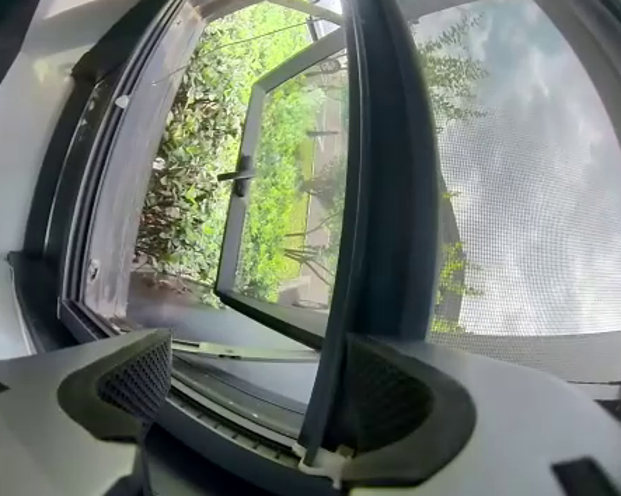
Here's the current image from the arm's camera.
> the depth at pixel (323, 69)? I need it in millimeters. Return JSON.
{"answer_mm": 446}
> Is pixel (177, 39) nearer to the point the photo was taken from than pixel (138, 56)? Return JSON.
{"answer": false}
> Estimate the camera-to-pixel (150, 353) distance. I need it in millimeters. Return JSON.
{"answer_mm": 60}
